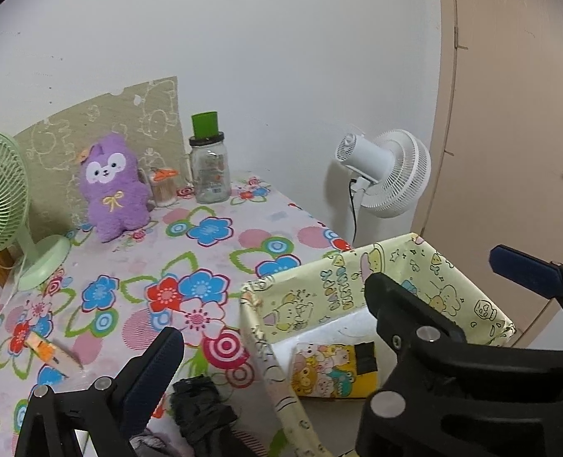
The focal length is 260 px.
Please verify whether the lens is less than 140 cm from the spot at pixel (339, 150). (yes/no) yes
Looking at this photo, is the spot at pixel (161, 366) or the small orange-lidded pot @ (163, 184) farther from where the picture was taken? the small orange-lidded pot @ (163, 184)
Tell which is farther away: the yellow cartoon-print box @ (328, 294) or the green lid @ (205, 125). the green lid
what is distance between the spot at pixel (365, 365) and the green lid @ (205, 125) 46.7 cm
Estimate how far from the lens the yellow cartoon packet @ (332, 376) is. 18.1 cm
